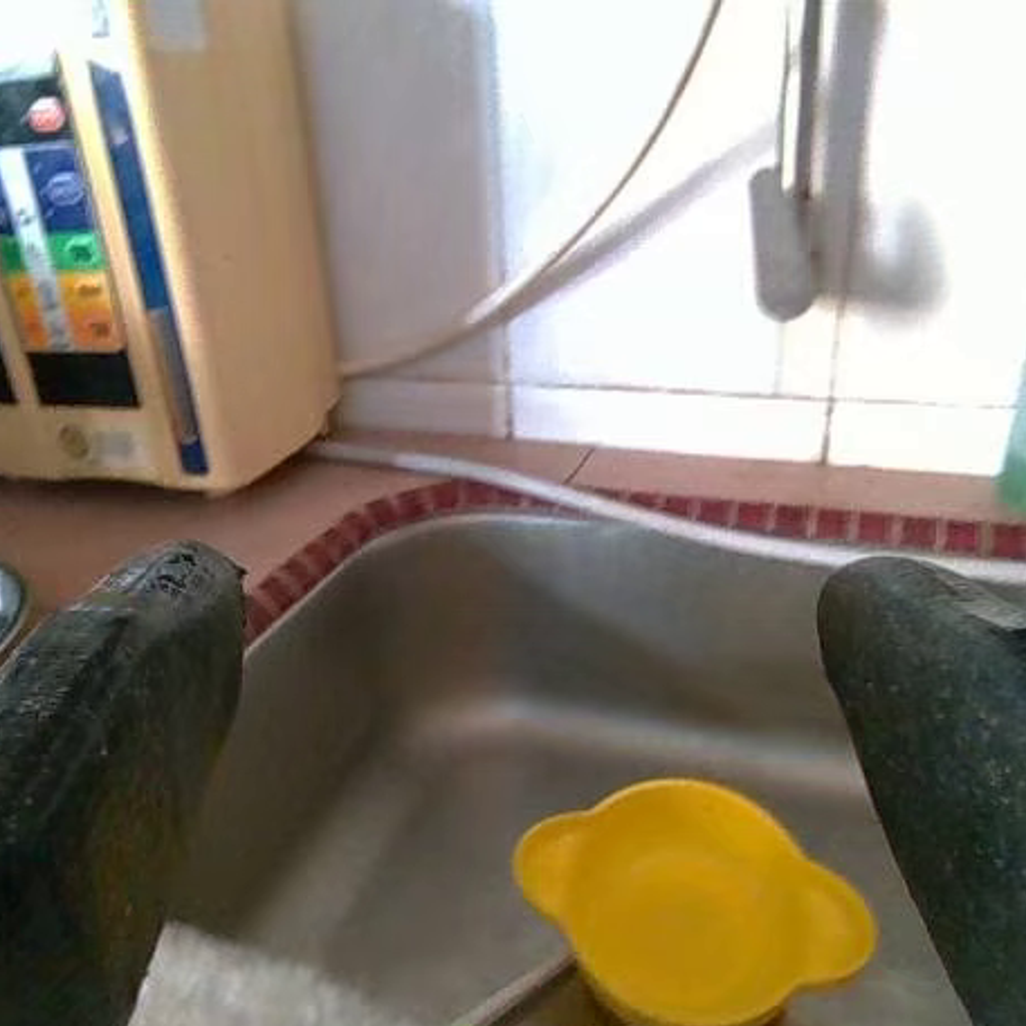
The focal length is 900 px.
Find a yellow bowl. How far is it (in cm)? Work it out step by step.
Pixel: (692, 910)
Edge pixels: (586, 978), (787, 834)
Apparent size = √((787 − 586)² + (978 − 834)²) = 247 px
Physical size ≈ 11.2 cm
Distance from the camera = focal length × physical size / apparent size = 900 × 11.2 / 247 = 40.8 cm
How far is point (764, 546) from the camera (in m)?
0.448
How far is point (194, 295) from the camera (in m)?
0.445
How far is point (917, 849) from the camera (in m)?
0.081
